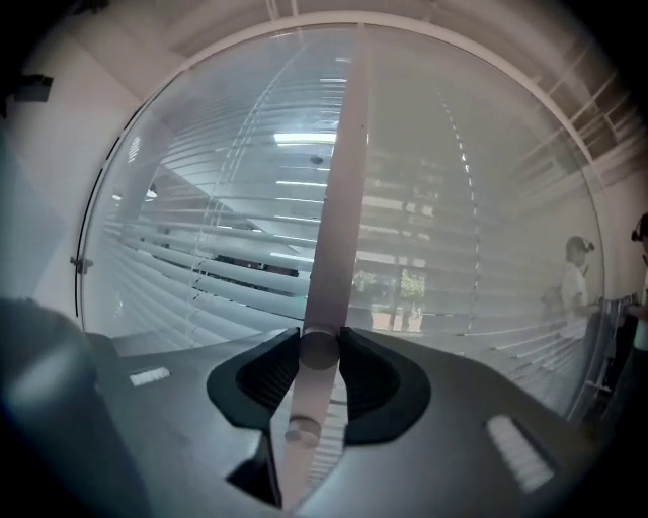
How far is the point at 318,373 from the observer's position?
9.9 cm

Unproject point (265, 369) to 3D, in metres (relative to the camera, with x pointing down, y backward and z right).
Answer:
(0.059, -0.065, -0.028)

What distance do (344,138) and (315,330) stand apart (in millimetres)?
161

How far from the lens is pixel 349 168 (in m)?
0.12

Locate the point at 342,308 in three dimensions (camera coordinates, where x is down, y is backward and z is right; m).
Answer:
(0.038, -0.104, 0.015)

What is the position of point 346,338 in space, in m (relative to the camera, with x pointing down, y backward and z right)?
(0.053, -0.088, 0.016)

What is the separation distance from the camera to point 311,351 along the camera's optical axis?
9.6cm

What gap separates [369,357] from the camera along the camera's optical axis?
0.07 meters

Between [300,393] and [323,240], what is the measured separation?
0.412 ft

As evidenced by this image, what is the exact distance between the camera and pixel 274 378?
0.07m

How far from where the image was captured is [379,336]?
0.08 meters

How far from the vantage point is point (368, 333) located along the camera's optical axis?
0.285 ft

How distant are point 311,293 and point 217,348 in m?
0.07

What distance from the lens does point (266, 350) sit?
2.66 inches

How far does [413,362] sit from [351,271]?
68mm

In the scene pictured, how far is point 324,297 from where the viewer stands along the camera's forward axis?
0.11 meters
